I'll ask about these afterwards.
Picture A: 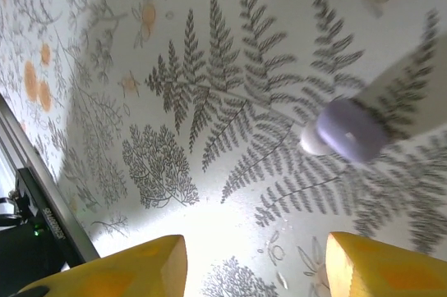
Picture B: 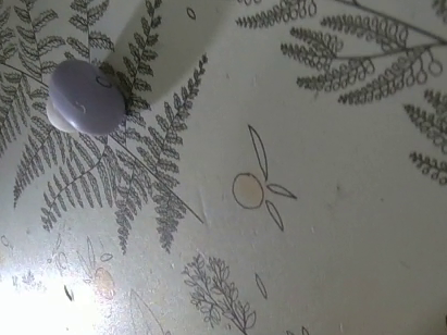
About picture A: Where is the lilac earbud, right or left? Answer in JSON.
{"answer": "right"}
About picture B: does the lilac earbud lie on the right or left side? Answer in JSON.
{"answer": "left"}
